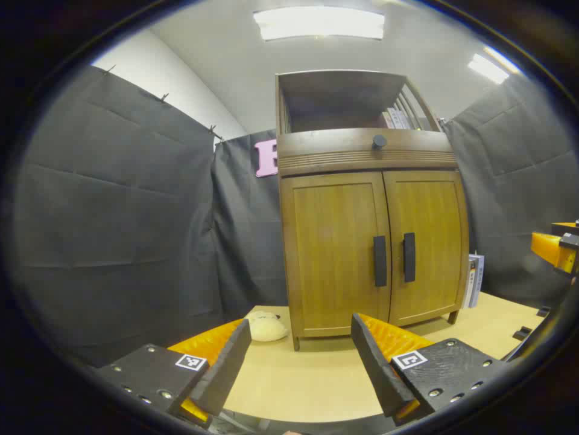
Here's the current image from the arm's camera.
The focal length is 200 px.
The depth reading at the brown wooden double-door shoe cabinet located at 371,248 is 0.40 metres.
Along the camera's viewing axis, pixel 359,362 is 0.34 metres out.
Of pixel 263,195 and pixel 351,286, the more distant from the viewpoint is pixel 263,195.
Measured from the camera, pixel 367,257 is 0.40 metres away.
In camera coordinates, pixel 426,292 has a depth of 0.36 metres.
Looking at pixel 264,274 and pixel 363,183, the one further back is pixel 264,274.
